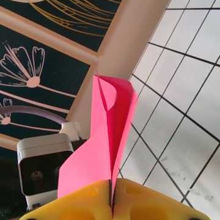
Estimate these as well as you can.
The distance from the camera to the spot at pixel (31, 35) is 66 cm.
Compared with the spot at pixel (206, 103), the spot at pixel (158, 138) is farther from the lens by 8 cm.
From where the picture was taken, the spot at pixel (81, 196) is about 8 cm away.
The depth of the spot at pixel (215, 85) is 39 cm.
